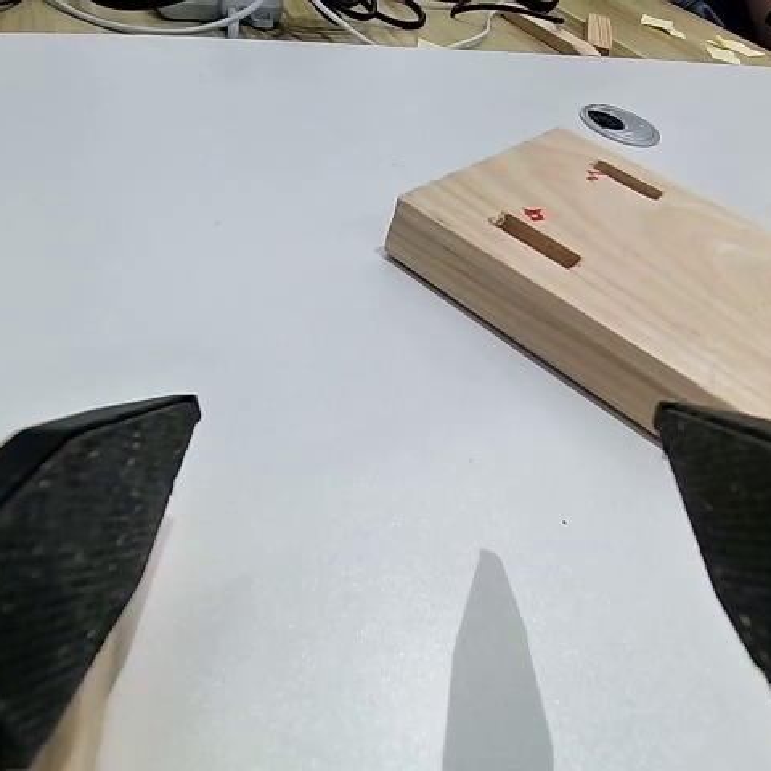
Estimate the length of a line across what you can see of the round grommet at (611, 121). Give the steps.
Actual size ≈ 5.3 cm
Edges: (582, 110), (657, 140)
Size in the image = √((657 - 582)² + (140 - 110)²) = 81 px
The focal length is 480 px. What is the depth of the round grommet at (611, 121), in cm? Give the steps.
Distance from the camera = focal length × actual size / size in the image = 480 × 5.3 / 81 = 31.4 cm
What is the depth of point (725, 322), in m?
0.182
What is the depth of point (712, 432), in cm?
8.0
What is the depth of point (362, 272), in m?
0.186
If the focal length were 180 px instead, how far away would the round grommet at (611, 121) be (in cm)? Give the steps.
Distance from the camera = focal length × actual size / size in the image = 180 × 5.3 / 81 = 11.8 cm
